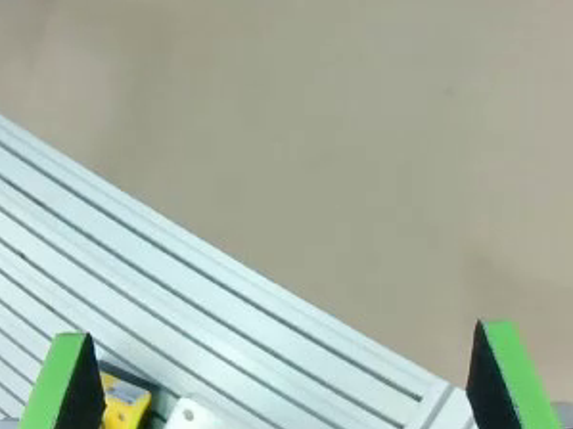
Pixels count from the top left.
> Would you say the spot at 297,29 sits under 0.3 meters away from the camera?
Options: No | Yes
No
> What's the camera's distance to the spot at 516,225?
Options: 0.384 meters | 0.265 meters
0.384 meters
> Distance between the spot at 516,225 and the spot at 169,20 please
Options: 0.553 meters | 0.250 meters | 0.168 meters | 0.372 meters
0.250 meters
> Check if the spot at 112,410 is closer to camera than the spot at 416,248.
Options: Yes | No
No
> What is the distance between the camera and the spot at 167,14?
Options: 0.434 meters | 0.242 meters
0.434 meters
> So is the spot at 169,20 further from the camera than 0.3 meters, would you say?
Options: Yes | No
Yes
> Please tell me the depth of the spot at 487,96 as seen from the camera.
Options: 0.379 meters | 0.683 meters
0.379 meters
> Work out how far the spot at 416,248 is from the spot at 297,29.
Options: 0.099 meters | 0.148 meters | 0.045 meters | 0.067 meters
0.148 meters
